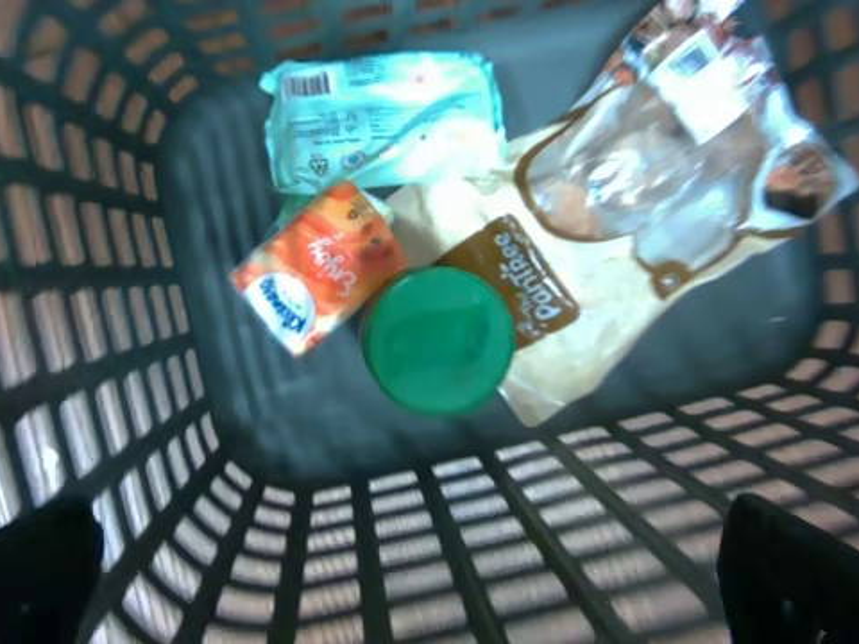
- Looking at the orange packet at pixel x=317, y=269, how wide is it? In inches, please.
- approximately 2.1 inches
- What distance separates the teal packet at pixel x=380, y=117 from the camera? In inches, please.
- approximately 11.8 inches
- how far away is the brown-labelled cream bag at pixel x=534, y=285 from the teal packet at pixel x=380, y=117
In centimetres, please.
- approximately 12.4 centimetres
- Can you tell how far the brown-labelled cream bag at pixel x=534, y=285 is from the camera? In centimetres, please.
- approximately 32.6 centimetres
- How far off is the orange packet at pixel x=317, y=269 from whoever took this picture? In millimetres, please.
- approximately 285 millimetres
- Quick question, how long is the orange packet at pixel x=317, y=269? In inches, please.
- approximately 3.1 inches
